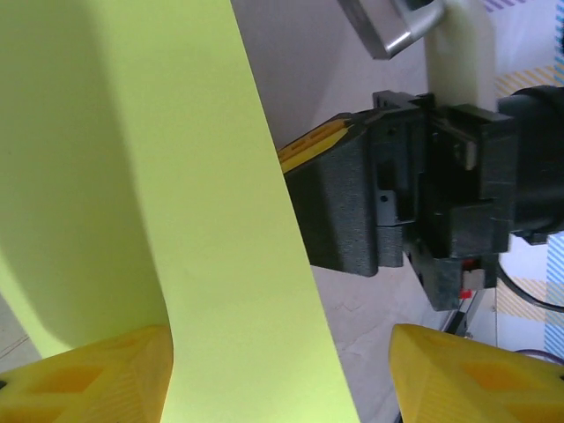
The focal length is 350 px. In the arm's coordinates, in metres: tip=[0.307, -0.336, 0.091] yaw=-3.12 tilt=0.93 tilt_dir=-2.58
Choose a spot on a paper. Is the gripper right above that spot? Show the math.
Paper: at (153, 187)
Where the gripper would land: (259, 336)
Offset right in the image ≈ -0.025 m
Offset up in the image ≈ 0.042 m
Image right, in the arm's axes = (cos(yaw), sin(yaw)) = (cos(-3.12), sin(-3.12)) = (-1.000, -0.022)
Image up, in the arm's axes = (-sin(yaw), cos(yaw)) = (0.022, -1.000)
Move = offset right × image right + offset up × image up = -0.025 × (-1.000, -0.022) + 0.042 × (0.022, -1.000) = (0.026, -0.041) m
New position = tip + move = (0.307, -0.336) + (0.026, -0.041) = (0.333, -0.377) m
Length of the move = √(0.026² + (-0.041)²) = 0.049 m
Lined up (within 0.02 m)? 0.049 ≥ 0.02, so no
